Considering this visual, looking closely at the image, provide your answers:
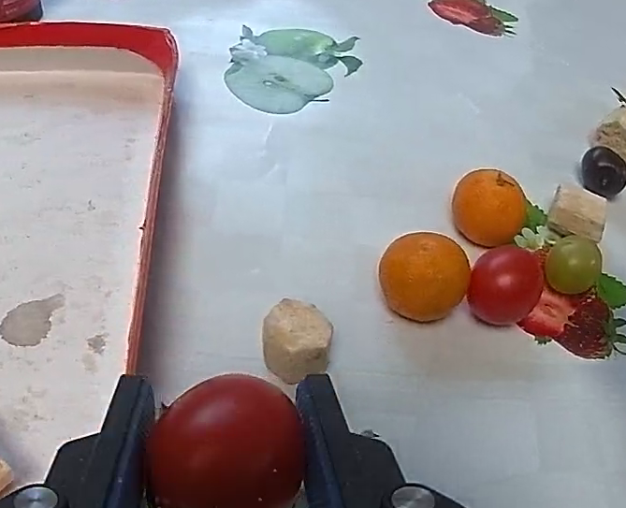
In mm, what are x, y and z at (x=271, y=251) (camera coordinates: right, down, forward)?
(-17, -1, 240)

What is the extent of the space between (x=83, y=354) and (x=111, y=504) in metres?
0.131

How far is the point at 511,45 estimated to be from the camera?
0.383 m

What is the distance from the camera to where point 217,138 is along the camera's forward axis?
0.915 feet

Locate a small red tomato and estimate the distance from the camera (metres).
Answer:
[506,285], 0.214 metres

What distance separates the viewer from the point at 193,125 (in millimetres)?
284

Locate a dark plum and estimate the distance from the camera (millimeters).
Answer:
[607, 170], 280 millimeters

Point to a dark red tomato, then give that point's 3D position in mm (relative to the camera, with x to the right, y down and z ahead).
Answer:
(228, 454), at (-14, 35, 97)

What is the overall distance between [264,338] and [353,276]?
0.055 m

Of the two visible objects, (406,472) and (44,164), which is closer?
(406,472)

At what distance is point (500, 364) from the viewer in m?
0.220

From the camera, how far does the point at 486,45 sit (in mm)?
378

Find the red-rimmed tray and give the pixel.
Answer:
(150, 154)

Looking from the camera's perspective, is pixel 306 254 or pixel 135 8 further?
pixel 135 8

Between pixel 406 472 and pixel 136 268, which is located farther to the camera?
pixel 136 268

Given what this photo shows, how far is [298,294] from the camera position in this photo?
0.749 feet

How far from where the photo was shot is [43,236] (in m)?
0.222

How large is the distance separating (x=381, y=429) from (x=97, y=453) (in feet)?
0.422

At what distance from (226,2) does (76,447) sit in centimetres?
35.1

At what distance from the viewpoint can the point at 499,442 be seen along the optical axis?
199 mm

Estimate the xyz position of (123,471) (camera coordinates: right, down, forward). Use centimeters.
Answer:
(-2.9, 3.5, 8.5)

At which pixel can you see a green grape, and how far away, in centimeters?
(575,264), 23.5 centimeters
